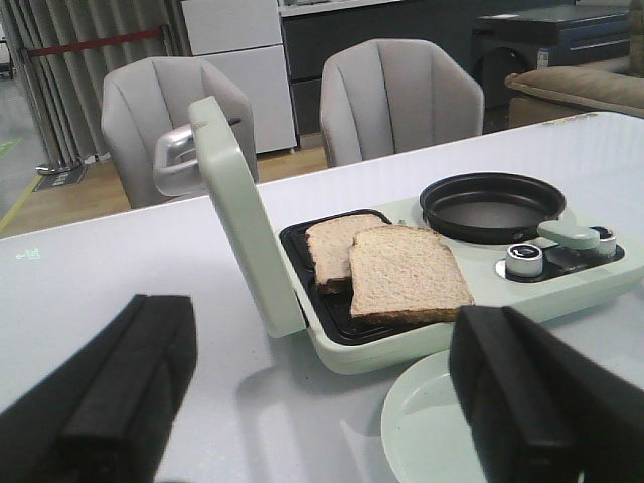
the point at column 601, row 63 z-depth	195.3 cm.
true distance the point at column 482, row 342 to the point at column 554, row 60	214.5 cm.
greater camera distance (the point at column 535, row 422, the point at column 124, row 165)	The point at column 124, row 165.
